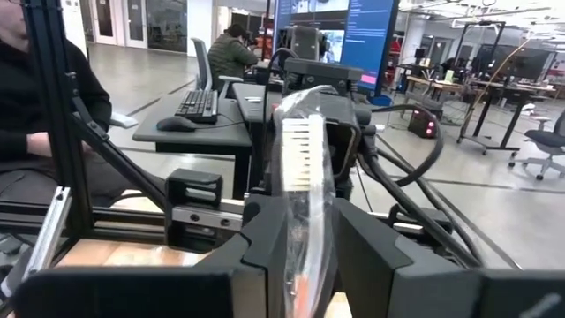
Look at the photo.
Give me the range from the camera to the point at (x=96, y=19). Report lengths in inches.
202.0 inches

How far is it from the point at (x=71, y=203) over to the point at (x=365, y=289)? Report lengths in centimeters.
57.3 centimeters

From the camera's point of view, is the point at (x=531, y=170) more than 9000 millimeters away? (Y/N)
N

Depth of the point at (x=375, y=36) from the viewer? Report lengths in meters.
0.763 meters

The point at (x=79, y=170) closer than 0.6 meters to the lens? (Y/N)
Y

